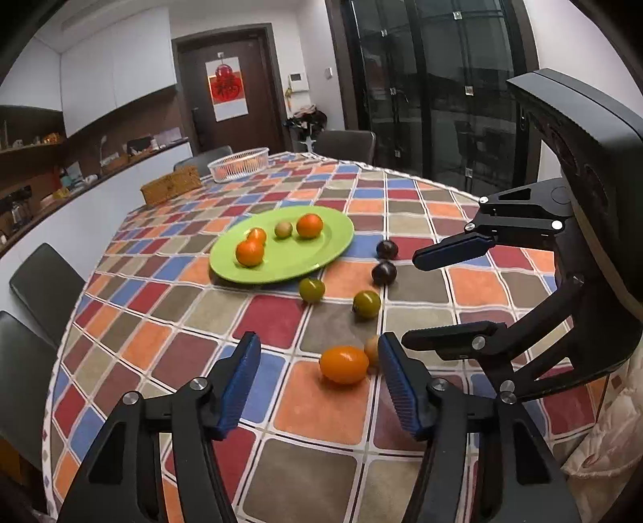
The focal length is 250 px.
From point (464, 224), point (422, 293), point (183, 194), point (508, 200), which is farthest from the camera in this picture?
point (183, 194)

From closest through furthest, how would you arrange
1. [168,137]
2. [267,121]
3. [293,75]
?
[168,137], [293,75], [267,121]

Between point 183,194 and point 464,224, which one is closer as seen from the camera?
point 464,224

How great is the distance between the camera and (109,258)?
49.0cm

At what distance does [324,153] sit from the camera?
0.92 metres

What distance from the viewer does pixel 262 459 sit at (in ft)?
0.45

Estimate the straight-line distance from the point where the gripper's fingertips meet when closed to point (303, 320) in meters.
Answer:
0.12

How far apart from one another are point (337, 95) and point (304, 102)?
0.51 m

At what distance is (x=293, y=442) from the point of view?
148 millimetres

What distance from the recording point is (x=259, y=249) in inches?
12.61

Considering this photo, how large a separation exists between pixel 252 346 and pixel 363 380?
0.372 ft

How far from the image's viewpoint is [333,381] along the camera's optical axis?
0.19 meters

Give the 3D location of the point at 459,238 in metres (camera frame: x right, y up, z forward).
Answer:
(0.089, 0.022, 0.138)

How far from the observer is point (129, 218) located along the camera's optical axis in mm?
794

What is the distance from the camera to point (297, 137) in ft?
7.01

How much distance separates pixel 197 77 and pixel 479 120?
234.0 cm

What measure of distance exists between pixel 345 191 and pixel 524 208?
466 millimetres

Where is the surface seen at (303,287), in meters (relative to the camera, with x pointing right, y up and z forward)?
(-0.016, -0.015, 0.254)

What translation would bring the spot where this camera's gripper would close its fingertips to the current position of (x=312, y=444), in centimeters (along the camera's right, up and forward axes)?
(-0.5, -8.7, 1.5)

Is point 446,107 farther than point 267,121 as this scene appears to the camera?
No

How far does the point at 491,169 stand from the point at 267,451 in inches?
58.98

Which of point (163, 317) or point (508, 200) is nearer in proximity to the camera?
point (508, 200)

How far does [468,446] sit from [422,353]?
0.09 m

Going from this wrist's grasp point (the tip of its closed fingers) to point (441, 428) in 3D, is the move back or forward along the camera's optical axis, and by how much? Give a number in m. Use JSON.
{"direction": "back", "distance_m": 0.076}

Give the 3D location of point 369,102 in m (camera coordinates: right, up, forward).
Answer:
(0.408, 1.387, 1.635)

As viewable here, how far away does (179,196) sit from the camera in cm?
84.8

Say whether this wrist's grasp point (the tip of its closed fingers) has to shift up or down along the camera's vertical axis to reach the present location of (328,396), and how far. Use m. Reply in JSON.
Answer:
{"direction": "down", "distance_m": 0.061}
